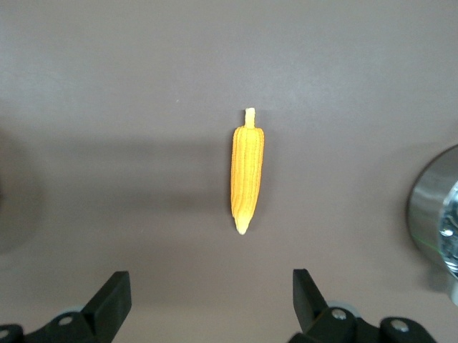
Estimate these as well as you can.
(1) How big is the sideways gap from the hand to the corn, and which way?
A. 0.04 m to the right B. 0.04 m to the left
Solution: A. 0.04 m to the right
(2) What is the remaining forward travel for the fingers to reach the corn?
A. 0.13 m B. 0.26 m
Solution: B. 0.26 m
(3) Check the wrist cam and decide if the hand goes up or down to aim at the corn.
A. up B. down
Solution: A. up
